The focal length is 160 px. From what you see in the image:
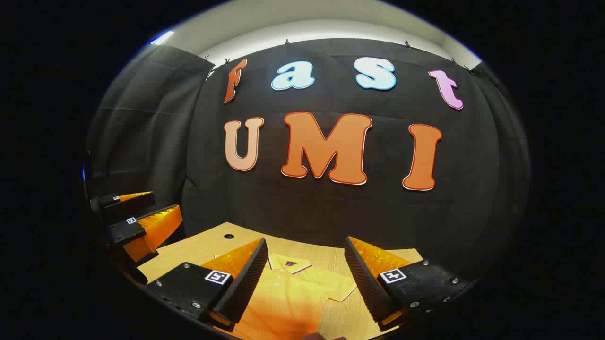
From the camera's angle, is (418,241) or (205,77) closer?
(418,241)

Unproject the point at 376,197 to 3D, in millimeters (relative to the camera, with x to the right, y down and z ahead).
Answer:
(279, 100, 529)

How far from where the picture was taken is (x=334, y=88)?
0.515 meters

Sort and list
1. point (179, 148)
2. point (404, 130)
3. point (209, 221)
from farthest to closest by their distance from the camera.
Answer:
point (209, 221) → point (179, 148) → point (404, 130)

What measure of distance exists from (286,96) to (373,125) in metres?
0.390

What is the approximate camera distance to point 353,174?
0.541 m

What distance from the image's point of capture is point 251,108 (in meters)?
0.638

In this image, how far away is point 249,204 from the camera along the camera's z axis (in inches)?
28.40

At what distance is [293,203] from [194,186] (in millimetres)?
609

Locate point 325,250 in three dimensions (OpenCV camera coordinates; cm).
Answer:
(10.1, 39.3, 60.9)

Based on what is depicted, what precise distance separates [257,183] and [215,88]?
72.3 centimetres

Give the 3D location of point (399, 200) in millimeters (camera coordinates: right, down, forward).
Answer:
(373, 119, 502)

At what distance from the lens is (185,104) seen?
598 mm

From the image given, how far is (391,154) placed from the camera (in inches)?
19.14

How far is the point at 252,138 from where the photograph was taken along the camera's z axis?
2.137 ft

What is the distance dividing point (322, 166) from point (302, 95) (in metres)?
0.348

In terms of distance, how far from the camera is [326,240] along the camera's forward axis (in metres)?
0.634

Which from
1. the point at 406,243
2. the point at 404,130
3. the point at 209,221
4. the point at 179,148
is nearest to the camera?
the point at 404,130

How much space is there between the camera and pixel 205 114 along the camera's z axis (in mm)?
659

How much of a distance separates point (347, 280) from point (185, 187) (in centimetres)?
96.4

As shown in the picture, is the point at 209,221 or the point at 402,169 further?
the point at 209,221

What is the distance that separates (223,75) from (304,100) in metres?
0.661

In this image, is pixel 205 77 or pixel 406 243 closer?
pixel 406 243
